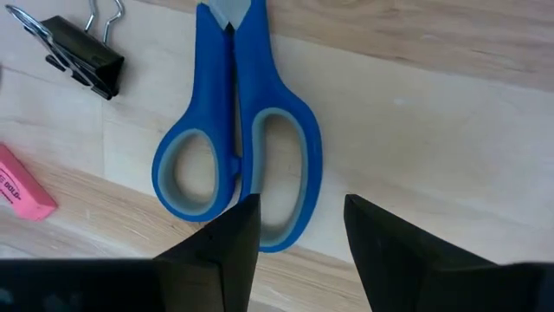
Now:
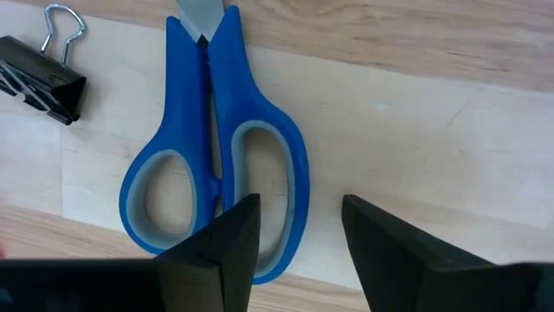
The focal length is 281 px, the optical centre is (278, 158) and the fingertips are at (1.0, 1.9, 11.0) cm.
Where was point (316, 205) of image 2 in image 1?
[327, 188]
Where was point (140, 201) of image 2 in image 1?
[170, 172]
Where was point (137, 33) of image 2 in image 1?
[169, 17]
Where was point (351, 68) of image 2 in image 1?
[372, 60]
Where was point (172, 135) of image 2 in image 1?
[199, 116]
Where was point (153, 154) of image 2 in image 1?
[182, 132]
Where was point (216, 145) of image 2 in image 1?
[239, 126]
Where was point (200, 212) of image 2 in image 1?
[221, 188]
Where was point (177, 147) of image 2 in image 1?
[203, 127]
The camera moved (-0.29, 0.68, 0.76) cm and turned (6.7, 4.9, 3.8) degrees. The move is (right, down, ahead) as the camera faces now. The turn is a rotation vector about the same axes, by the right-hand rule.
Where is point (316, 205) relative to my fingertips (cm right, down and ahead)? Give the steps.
Match in image 1: (327, 188)
Lens distortion: small
With the camera's turn undone = (327, 188) rotated by (-6.7, -4.9, -3.8) degrees = (306, 219)
Shift in y = 219 - 205 = 14 px
Pixels from centre = 219 - 158 = 61 px
Depth = (focal length × move down - pixels from centre × move ahead) / shift = (281 × 0.68 - 61 × 0.76) / 14 = (191.08 - 46.36) / 14 = 144.72 / 14 = 10.3 cm
Right of the camera = (x - centre x) × depth / focal length = (316 - 278) × 10.3 / 281 = 1.4 cm
Down from the camera = (y - centre y) × depth / focal length = (205 - 158) × 10.3 / 281 = 1.7 cm
From the fingertips = (right, down, depth) - fingertips = (1.4, 1.7, 10.3) - (1.0, 1.9, 11.0) = (0.4, -0.2, -0.7) cm
Would the fingertips close on that exact spot? yes
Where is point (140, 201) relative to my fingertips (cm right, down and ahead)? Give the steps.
Match in image 1: (170, 172)
Lens distortion: small
With the camera's turn undone = (170, 172) rotated by (-6.7, -4.9, -3.8) degrees = (142, 215)
Shift in y = 215 - 201 = 14 px
Pixels from centre = 215 - 158 = 57 px
Depth = (focal length × move down - pixels from centre × move ahead) / shift = (281 × 0.68 - 57 × 0.76) / 14 = (191.08 - 43.32) / 14 = 147.76 / 14 = 10.6 cm
Right of the camera = (x - centre x) × depth / focal length = (140 - 278) × 10.6 / 281 = -5.2 cm
Down from the camera = (y - centre y) × depth / focal length = (201 - 158) × 10.6 / 281 = 1.6 cm
From the fingertips = (right, down, depth) - fingertips = (-5.2, 1.6, 10.6) - (1.0, 1.9, 11.0) = (-6.2, -0.3, -0.4) cm
Would the fingertips close on that exact spot? no
